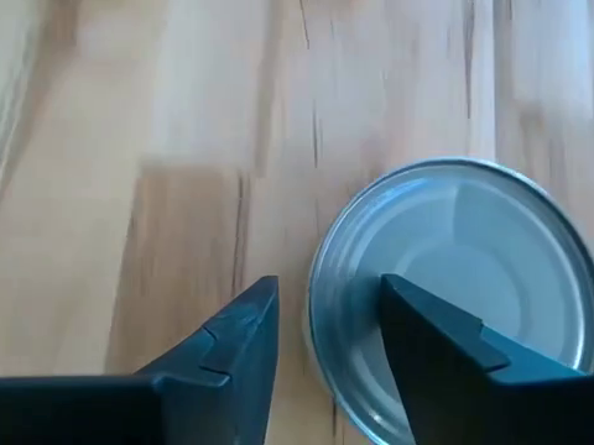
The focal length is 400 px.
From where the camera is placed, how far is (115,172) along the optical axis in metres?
0.124

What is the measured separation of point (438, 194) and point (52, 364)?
0.395ft

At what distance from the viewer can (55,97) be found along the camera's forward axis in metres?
0.126

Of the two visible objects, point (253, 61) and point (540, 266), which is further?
point (253, 61)

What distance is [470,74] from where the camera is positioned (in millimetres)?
144

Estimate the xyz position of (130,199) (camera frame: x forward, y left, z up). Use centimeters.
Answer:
(12.4, 5.1, 0.7)

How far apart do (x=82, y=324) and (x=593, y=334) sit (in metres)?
0.146

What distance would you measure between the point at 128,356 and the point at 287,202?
66 millimetres

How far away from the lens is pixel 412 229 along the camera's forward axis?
4.46 inches

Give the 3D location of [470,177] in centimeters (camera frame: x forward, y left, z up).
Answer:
(11.6, -5.0, 1.3)

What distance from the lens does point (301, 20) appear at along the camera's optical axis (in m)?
0.140

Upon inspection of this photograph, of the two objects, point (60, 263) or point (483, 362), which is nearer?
point (483, 362)

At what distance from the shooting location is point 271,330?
0.087m

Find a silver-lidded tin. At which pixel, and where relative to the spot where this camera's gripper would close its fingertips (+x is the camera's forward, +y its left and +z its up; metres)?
(457,291), offset (0.003, -0.034, 0.000)

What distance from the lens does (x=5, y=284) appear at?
11.6cm

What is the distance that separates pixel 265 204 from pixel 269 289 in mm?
41

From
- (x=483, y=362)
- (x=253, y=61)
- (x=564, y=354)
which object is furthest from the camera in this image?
(x=253, y=61)

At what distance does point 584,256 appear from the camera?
115mm
